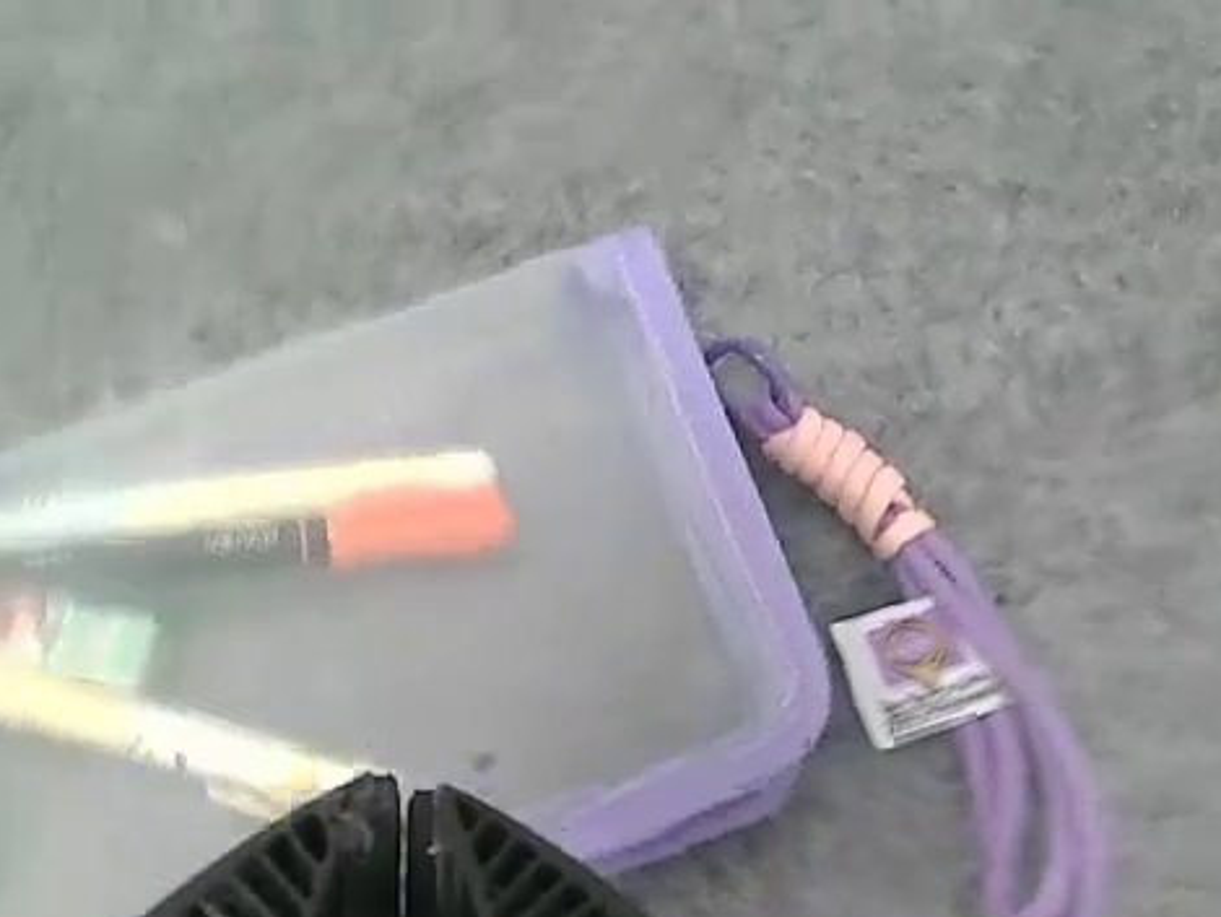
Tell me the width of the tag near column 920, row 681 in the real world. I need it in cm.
3.1 cm
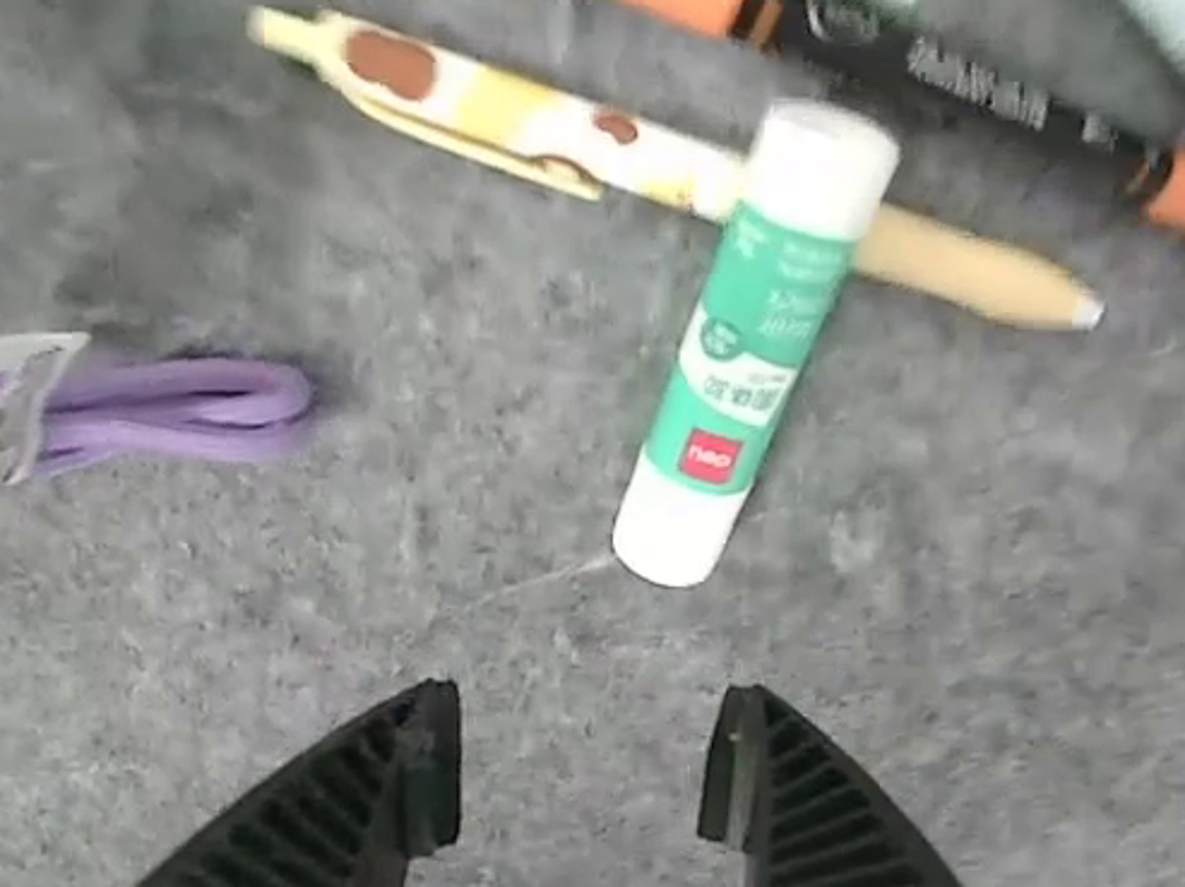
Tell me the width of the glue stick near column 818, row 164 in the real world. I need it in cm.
2.0 cm
